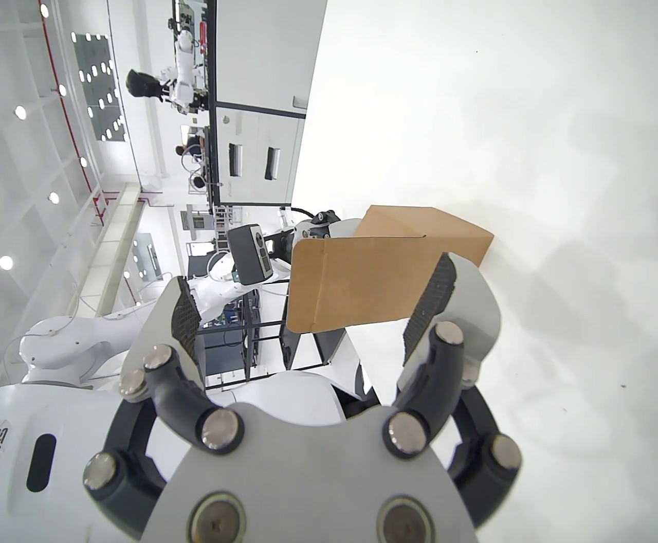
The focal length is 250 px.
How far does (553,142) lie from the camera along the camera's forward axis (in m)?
0.165

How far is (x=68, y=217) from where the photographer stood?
15.267 feet

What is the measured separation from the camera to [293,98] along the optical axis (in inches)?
31.58

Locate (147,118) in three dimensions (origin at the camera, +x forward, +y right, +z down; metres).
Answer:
(5.227, -3.949, -3.058)

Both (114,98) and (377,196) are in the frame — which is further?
(114,98)

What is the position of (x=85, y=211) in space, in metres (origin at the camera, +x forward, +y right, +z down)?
(5.103, -5.289, -0.987)

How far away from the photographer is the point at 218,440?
52mm

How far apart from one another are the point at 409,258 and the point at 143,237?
722.8cm

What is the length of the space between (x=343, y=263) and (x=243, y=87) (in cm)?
81.1

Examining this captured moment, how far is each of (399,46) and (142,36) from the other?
705.8 centimetres

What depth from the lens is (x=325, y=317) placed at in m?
0.191

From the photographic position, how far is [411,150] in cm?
29.6

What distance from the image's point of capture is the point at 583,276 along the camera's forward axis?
0.506 feet

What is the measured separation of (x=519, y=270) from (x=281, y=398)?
0.431 meters

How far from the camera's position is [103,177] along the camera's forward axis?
545.0cm

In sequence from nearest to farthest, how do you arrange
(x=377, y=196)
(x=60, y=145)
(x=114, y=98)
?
(x=377, y=196) < (x=60, y=145) < (x=114, y=98)

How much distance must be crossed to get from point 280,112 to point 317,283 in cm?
82.9

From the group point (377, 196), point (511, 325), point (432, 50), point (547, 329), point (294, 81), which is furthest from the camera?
point (294, 81)

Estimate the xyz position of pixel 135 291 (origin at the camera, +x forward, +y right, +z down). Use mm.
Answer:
(6003, -4780, 869)

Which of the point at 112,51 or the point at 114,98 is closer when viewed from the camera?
the point at 112,51

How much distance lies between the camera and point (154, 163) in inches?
226.29

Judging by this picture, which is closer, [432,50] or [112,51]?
[432,50]

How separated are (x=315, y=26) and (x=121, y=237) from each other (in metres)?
6.893
